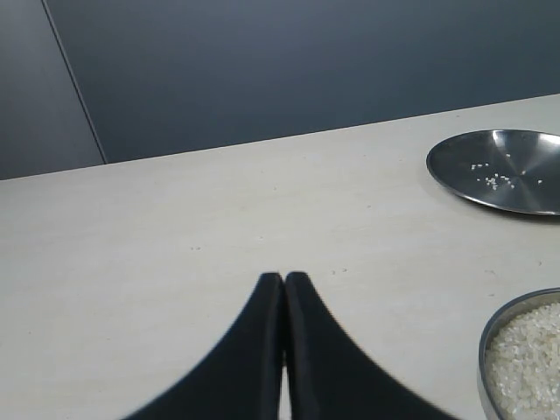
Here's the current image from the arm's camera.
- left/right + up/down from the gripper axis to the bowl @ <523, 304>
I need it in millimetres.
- 149 millimetres to the right, then 87 millimetres down
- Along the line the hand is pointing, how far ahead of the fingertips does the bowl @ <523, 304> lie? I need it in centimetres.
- about 12.5 centimetres
